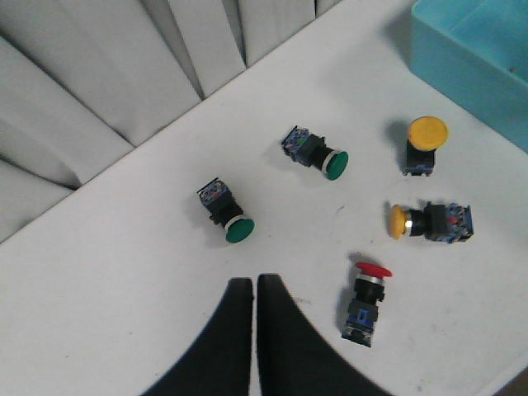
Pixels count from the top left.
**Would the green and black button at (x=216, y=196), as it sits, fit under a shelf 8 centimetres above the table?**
yes

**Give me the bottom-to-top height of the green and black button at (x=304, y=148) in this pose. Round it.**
3 centimetres

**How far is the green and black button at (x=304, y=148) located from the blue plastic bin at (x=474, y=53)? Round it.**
21 centimetres

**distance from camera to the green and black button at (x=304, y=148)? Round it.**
50 centimetres

